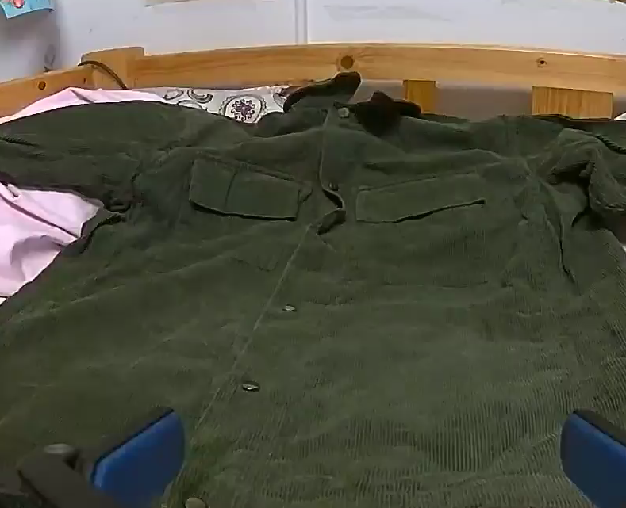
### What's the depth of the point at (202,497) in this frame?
11.2 in.

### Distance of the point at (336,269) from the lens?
I'd say 22.3 in.

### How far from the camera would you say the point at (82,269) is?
Around 22.1 in.

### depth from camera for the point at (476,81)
Depth: 31.6 in.

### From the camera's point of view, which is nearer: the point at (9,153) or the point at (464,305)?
The point at (464,305), it seems.

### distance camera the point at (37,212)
Estimated at 23.0 in.

